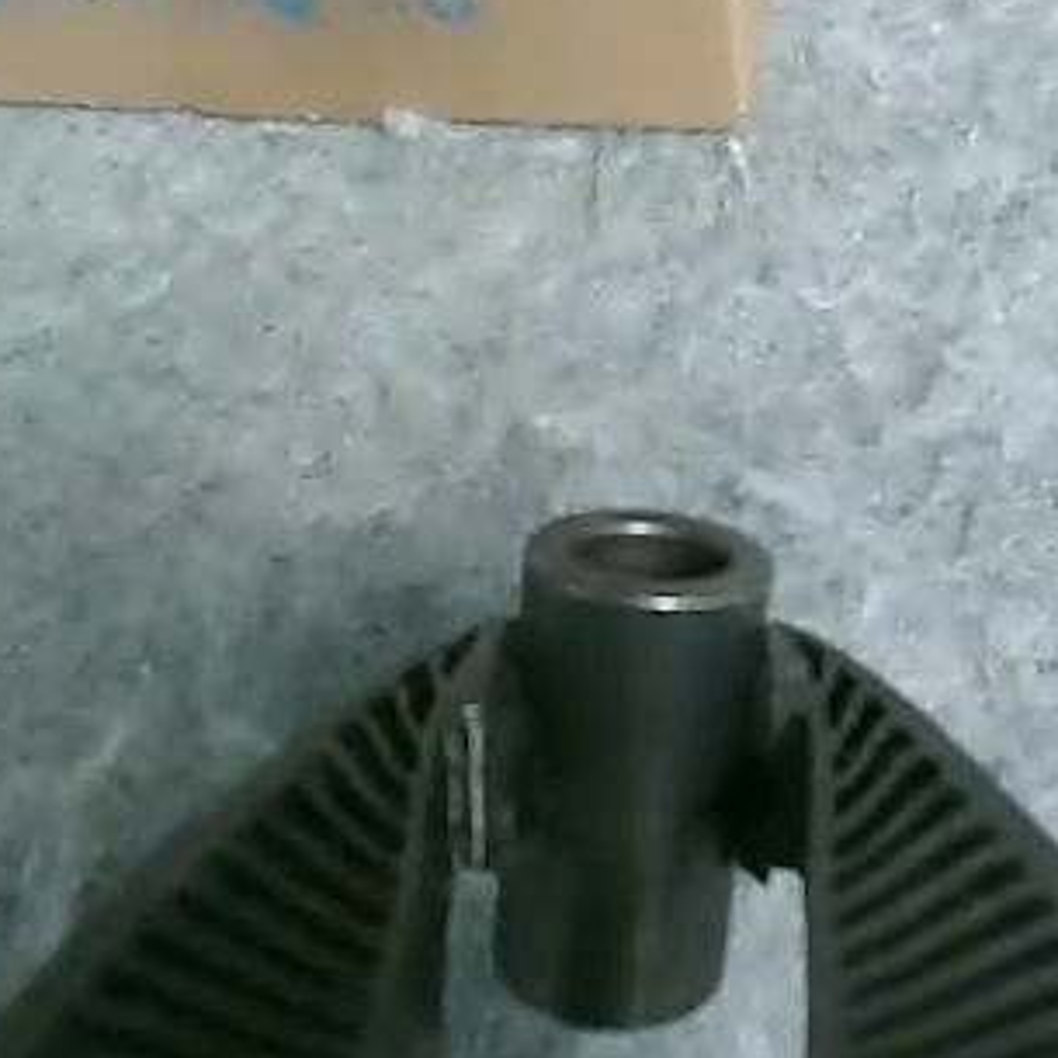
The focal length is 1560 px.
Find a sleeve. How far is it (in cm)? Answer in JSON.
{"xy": [633, 789], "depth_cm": 12.0}
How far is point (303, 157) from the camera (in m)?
0.230
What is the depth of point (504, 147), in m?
0.227
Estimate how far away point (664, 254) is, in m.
0.214
